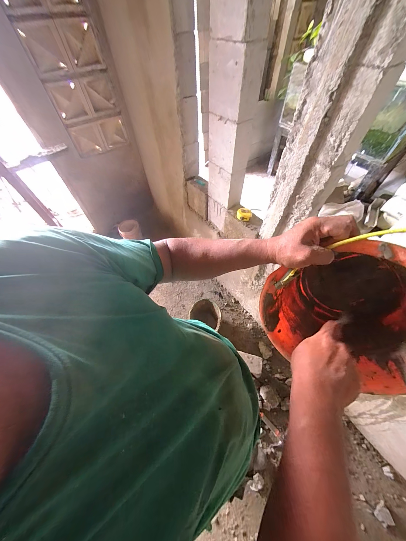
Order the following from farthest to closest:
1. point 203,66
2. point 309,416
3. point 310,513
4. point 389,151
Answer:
point 203,66
point 389,151
point 309,416
point 310,513

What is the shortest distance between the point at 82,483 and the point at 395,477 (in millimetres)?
1604

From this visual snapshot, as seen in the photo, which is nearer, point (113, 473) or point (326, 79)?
point (113, 473)

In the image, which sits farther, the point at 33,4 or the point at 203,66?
the point at 203,66

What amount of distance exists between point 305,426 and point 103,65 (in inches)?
75.68

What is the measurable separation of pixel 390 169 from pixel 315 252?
2.456m

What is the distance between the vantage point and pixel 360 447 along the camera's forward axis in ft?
3.342

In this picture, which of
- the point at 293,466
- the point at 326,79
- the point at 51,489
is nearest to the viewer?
the point at 51,489

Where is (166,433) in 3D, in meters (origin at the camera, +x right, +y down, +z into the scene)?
(-0.036, 0.163, 0.190)

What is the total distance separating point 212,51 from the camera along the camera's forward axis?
660 millimetres

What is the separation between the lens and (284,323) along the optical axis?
0.449 meters

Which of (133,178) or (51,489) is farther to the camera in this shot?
(133,178)

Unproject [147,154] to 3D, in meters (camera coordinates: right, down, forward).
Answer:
(-0.455, -0.955, 1.555)

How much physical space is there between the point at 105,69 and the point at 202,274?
1.618 m

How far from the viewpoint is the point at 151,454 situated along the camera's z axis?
0.169 m

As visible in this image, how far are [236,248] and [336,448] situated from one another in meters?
0.293

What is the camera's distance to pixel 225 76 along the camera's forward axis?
678 mm

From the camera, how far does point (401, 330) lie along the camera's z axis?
1.188 feet

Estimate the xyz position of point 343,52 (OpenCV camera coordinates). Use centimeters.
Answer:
(29.8, -46.3, 40.3)

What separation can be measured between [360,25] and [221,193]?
2.323 feet

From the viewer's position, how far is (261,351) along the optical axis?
127.0 cm

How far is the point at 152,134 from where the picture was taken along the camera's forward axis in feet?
4.504

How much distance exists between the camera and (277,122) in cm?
222.0
